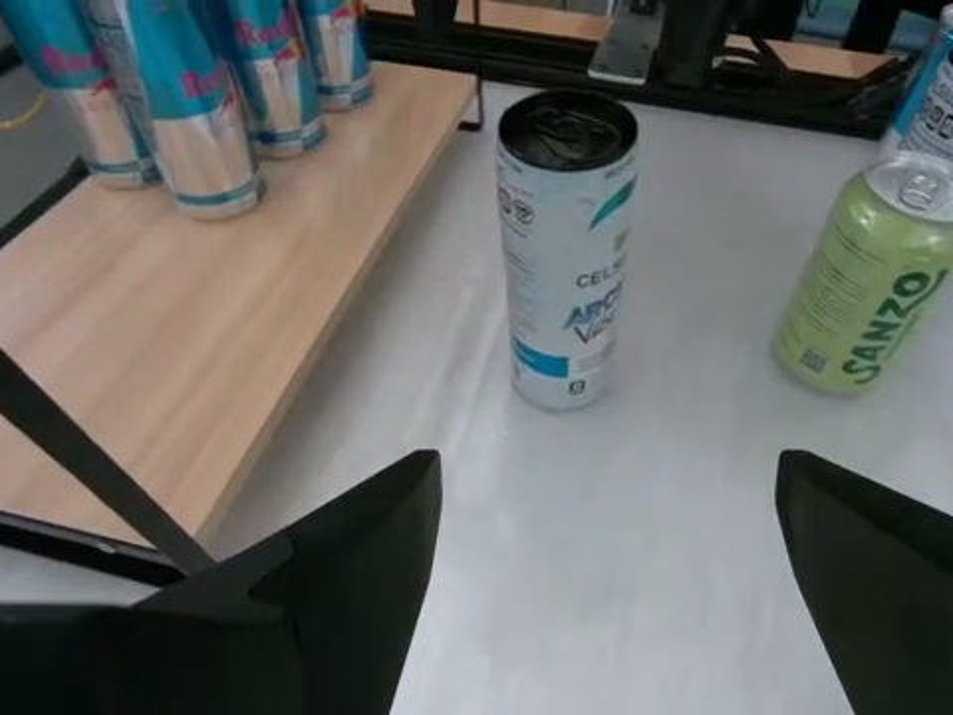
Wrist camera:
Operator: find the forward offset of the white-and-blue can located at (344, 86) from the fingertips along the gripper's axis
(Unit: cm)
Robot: Looks like 37.5 cm.
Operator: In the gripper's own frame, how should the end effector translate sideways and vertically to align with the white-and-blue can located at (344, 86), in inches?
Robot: Move the gripper 5.8 in to the left and 3.3 in up.
